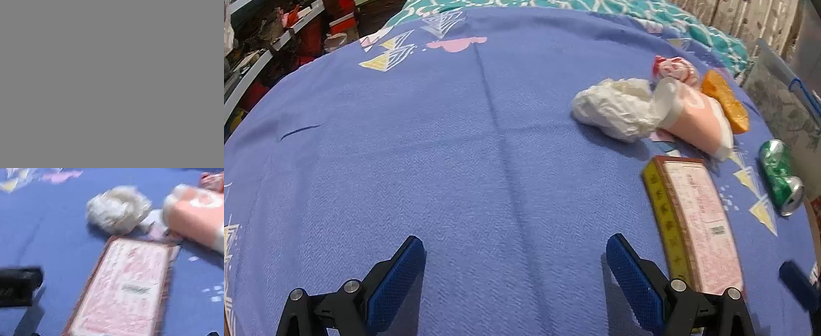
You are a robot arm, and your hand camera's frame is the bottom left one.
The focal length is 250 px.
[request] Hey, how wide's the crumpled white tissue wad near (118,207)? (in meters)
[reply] 0.058
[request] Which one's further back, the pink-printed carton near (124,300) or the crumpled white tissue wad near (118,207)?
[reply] crumpled white tissue wad
